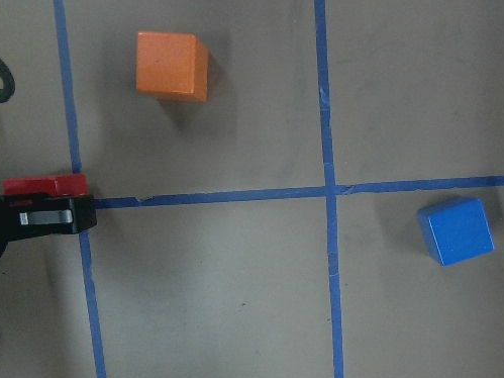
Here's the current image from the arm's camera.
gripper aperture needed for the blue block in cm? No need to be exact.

6 cm

